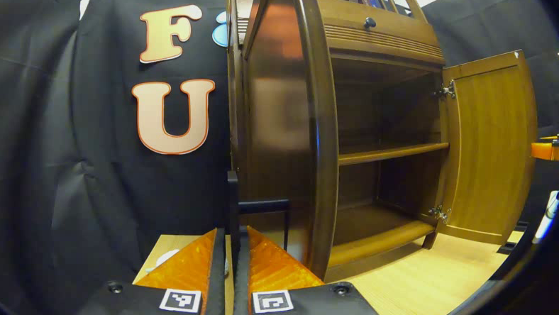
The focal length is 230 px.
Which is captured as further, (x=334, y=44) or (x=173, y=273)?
(x=334, y=44)

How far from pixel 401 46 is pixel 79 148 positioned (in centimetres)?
112.0

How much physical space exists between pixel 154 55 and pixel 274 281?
0.917 meters

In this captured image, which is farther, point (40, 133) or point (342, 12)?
point (40, 133)

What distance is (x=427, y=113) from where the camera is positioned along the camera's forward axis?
23.00 inches

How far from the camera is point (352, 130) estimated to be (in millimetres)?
827

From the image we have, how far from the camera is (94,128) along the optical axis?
68.4cm

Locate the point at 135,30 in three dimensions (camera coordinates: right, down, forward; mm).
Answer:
(-586, -591, 660)

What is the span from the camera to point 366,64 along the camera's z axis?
456mm

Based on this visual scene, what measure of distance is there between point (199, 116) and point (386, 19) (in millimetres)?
704

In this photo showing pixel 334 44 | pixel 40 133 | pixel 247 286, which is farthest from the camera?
pixel 40 133

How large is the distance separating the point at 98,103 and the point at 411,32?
1142mm

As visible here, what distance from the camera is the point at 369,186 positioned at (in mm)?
890

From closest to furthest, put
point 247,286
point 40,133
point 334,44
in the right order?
point 247,286 < point 334,44 < point 40,133

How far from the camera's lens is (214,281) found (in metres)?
0.077

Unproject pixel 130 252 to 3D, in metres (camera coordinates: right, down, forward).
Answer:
(-0.632, 0.530, 0.785)

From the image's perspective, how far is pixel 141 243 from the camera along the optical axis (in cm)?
85.9

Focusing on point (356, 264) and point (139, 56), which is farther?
point (139, 56)

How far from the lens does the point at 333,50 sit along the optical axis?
1.294 ft

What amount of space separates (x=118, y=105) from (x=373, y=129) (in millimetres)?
1036

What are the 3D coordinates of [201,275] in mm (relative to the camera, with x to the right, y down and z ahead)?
(-29, 59, 81)

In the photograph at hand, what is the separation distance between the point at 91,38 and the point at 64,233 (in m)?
0.948

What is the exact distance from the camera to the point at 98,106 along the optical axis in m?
0.689
